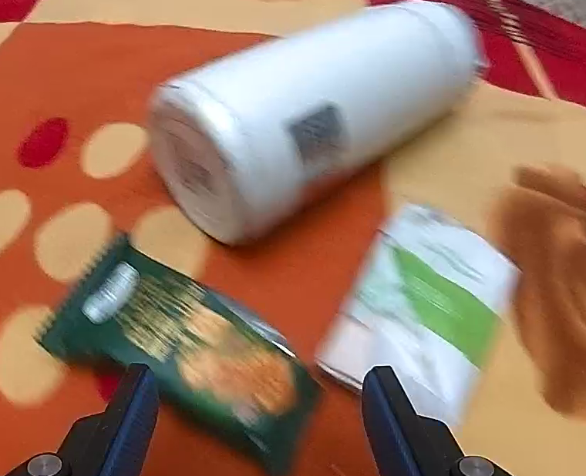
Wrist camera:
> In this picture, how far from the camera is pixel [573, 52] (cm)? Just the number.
34.1
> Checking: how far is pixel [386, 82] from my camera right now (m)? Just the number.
0.178
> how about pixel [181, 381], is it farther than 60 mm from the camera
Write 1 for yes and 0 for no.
1
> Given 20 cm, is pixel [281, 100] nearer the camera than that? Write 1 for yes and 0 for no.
1
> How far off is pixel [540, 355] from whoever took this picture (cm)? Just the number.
17.0
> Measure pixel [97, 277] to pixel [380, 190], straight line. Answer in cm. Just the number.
12.6
